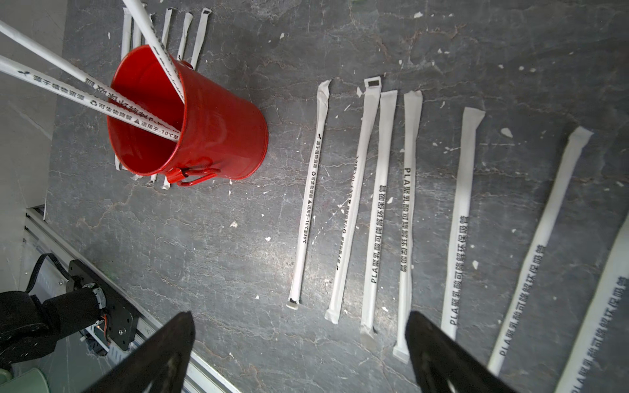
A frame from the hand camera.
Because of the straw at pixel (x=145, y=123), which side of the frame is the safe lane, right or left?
Right
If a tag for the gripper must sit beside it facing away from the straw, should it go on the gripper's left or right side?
Right
